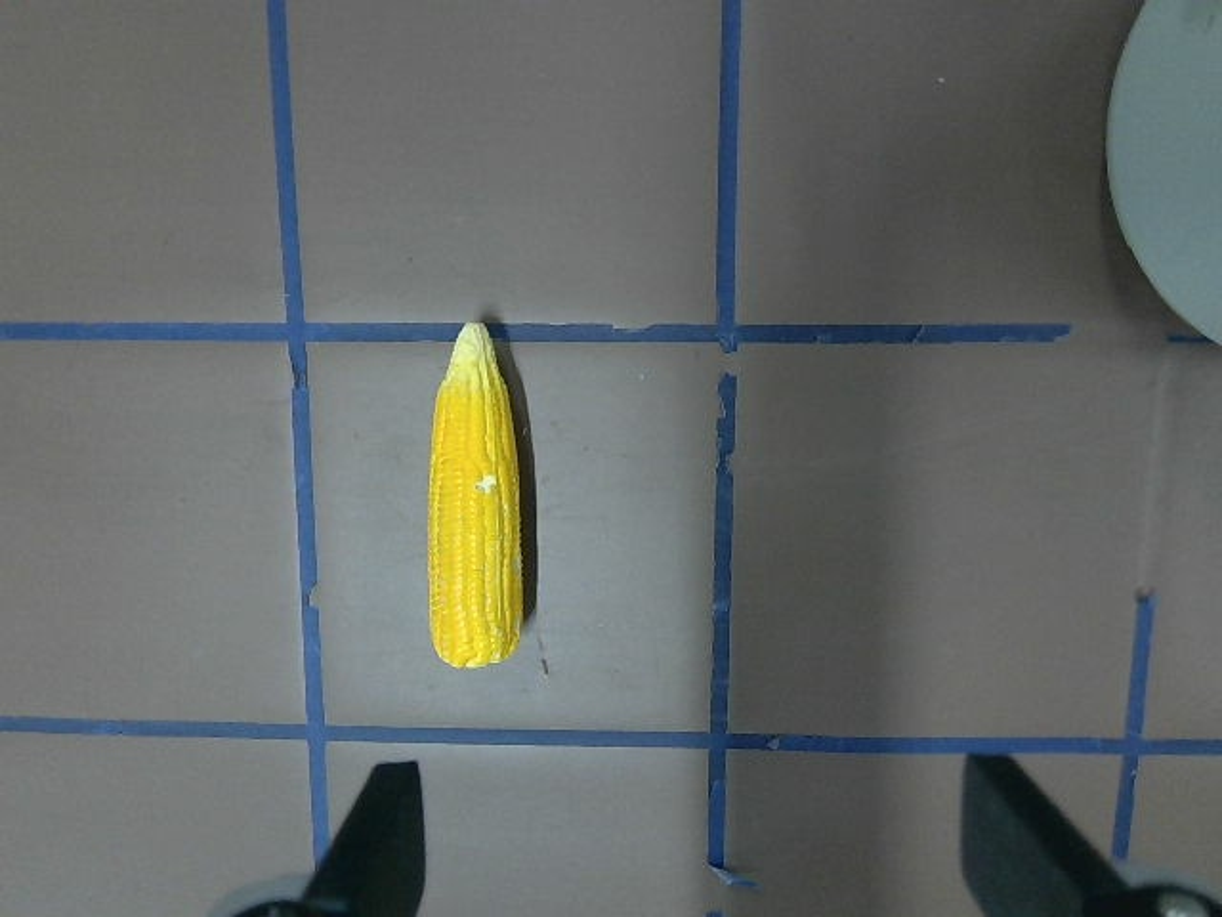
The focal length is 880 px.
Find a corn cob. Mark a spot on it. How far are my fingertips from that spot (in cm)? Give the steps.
Where the fingertips would meet: pixel (684, 778), depth ≈ 16.0 cm
Corn cob: pixel (472, 467), depth ≈ 46.7 cm
Ahead = object depth - fingertip depth = 46.7 - 16.0 = 30.7 cm
Right of the fingertips ≈ -9.0 cm
Down from the fingertips ≈ -5.3 cm
Total distance = √(ahead² + right² + down²) = √(30.7² + (-9.0)² + (-5.3)²) = 32.4 cm
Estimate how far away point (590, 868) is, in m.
0.54
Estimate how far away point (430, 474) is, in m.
0.50
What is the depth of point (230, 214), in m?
0.48
